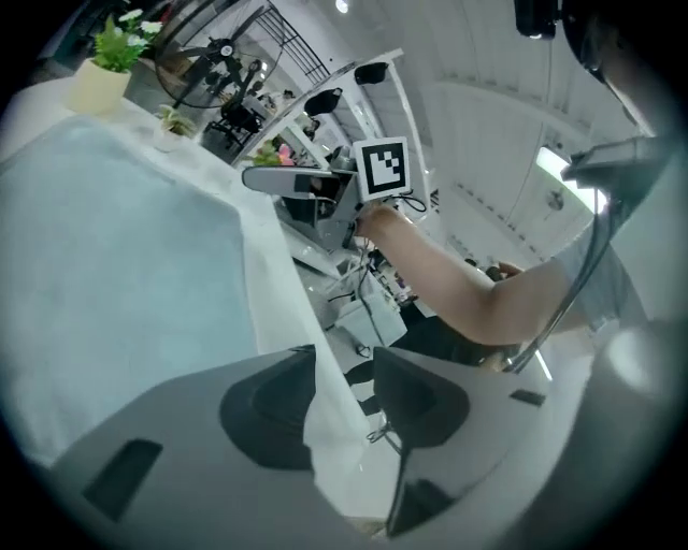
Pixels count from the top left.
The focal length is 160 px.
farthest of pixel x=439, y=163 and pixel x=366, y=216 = Pixel x=439, y=163.
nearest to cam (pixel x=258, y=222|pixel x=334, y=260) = Pixel x=258, y=222.
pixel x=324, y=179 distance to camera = 0.17 meters.
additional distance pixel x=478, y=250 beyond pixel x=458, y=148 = 1.38 meters.
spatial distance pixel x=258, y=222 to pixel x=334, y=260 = 2.45 meters.
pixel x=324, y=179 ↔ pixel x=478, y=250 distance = 4.45 meters.
